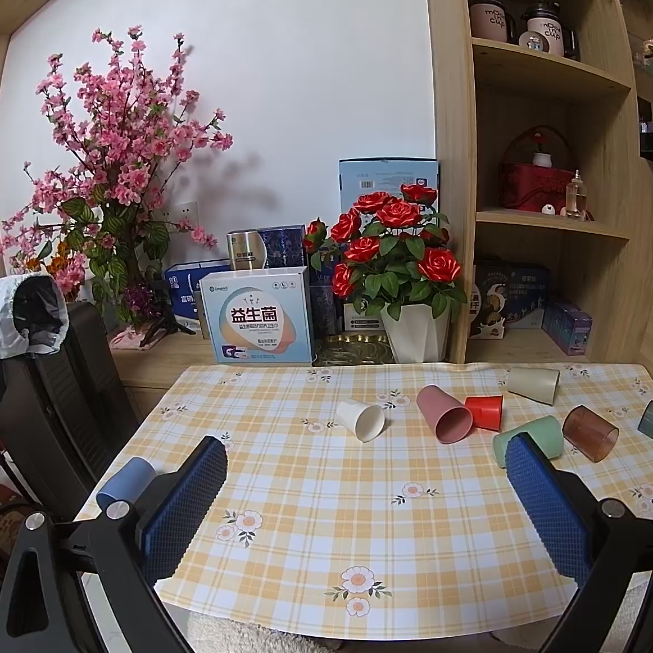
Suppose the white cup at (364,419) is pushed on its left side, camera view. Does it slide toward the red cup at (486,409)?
yes

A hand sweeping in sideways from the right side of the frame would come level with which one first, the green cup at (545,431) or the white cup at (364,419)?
the green cup

